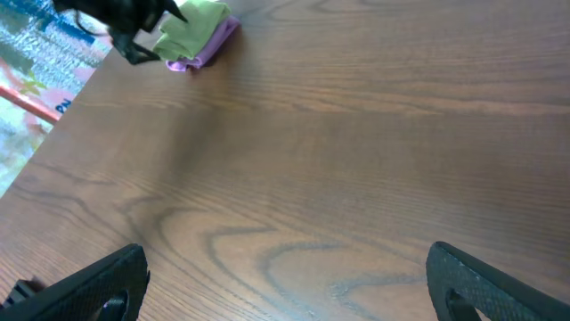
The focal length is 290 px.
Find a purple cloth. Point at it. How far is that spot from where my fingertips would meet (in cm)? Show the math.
Where the fingertips would meet: at (281, 265), depth: about 9.5 cm
Purple cloth: at (228, 25), depth: about 63.0 cm
Ahead = object depth - fingertip depth = 63.0 - 9.5 = 53.5 cm
Right of the fingertips: about -11.8 cm
Down from the fingertips: about -32.7 cm
Straight-line distance = sqrt(ahead^2 + right^2 + down^2) = sqrt(53.5^2 + (-11.8)^2 + (-32.7)^2) = 63.8 cm
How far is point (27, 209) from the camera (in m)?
0.65
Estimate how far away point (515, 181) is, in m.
0.27
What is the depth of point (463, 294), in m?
0.07
